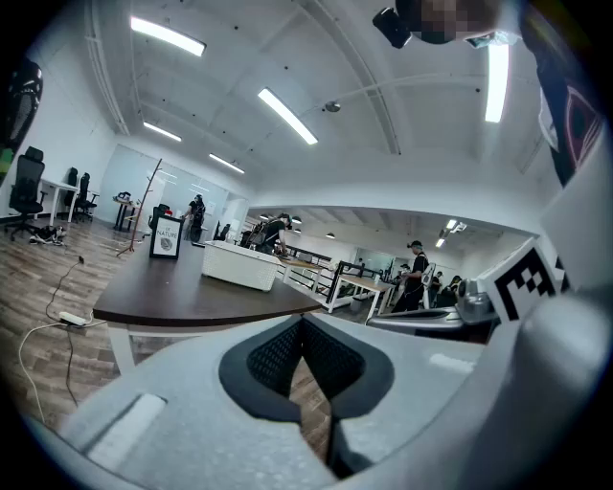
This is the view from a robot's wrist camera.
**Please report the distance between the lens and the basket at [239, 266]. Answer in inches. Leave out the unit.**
23.6

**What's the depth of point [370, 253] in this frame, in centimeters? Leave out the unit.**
486.0

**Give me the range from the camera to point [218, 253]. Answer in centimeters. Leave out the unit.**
57.1

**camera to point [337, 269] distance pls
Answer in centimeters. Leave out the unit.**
278.2

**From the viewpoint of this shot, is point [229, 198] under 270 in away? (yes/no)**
yes

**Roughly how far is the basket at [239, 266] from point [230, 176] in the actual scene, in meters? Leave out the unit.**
5.610

